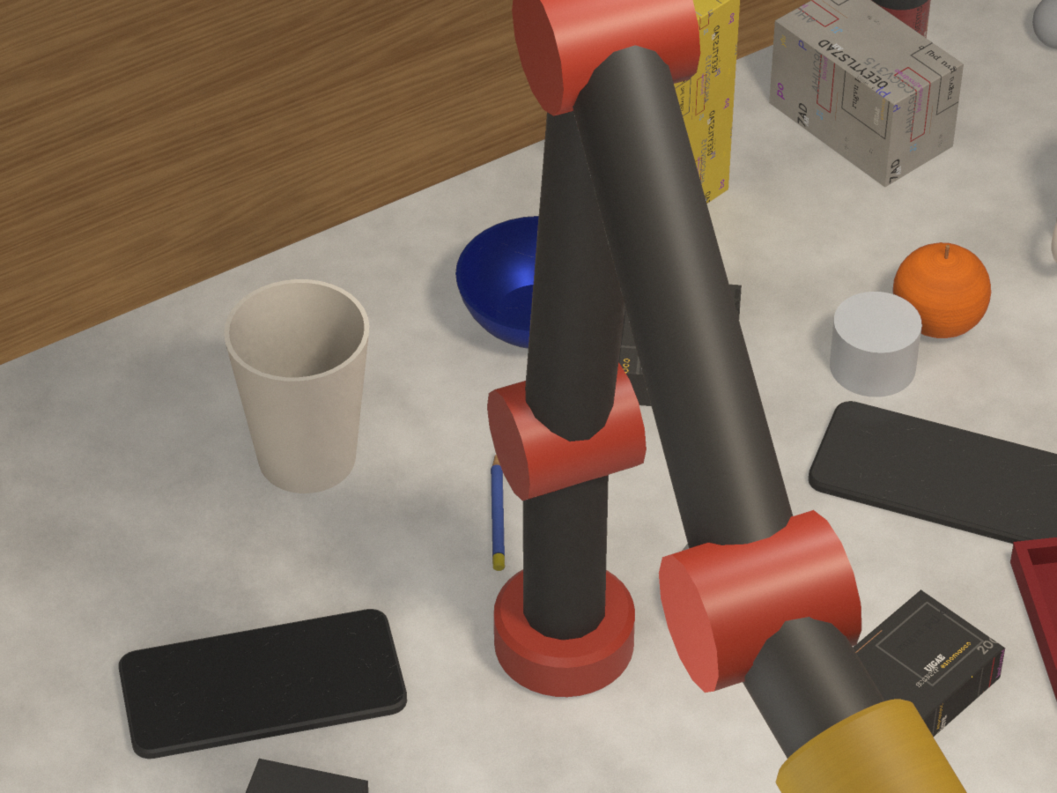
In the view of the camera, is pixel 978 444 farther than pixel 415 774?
Yes

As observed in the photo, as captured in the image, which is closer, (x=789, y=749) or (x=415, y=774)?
(x=789, y=749)

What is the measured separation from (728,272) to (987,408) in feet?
0.66

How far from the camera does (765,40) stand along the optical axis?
3351 mm

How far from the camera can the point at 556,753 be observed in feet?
5.64

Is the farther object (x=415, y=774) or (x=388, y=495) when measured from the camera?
(x=388, y=495)

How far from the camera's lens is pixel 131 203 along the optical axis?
10.385 feet

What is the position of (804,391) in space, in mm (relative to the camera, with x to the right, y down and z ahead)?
(176, -3, 1921)

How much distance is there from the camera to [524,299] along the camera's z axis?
1975mm

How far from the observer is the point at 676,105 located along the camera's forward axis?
1370mm

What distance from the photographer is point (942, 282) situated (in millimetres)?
1913

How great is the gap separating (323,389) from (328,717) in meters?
0.20

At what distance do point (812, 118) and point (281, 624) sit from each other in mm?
563

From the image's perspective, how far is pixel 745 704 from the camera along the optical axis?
5.724ft

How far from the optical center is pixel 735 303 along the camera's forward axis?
1934mm

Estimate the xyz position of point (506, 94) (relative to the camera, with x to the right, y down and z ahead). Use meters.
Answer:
(-0.025, -0.329, 3.286)

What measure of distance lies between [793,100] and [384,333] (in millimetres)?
349

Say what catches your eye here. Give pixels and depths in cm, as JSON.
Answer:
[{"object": "pen", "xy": [498, 515], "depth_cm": 183.7}]
